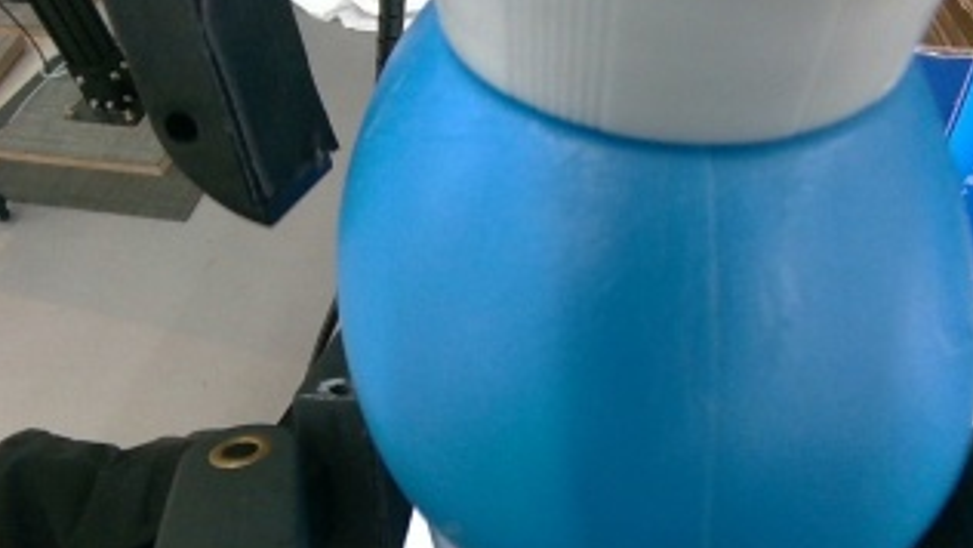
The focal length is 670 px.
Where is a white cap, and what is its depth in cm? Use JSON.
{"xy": [672, 32], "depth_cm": 4.2}
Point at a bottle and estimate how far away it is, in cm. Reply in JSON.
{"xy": [657, 284], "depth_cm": 5.0}
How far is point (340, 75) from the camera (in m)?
1.642
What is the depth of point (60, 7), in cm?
134.6
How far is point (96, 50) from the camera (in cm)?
142.7
